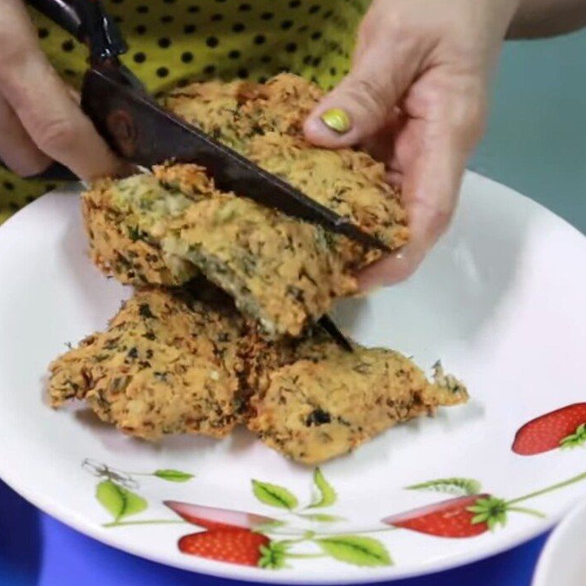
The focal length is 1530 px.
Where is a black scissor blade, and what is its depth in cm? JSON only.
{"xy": [190, 143], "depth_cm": 53.6}
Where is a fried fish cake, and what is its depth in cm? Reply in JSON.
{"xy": [217, 246], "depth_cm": 52.7}
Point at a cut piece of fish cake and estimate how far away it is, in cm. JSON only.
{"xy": [291, 151], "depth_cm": 56.3}
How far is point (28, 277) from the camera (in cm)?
58.1
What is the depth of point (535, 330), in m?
0.578
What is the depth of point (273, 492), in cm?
52.8
